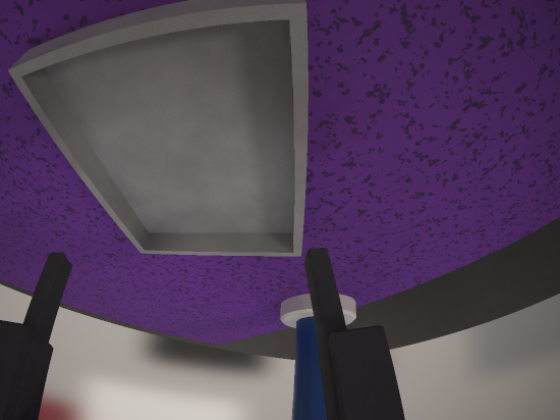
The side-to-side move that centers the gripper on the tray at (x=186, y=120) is 0.002 m right.
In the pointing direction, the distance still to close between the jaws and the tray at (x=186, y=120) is 0.050 m.
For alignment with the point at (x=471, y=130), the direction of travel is right.
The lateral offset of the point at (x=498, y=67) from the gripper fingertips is 0.138 m right.
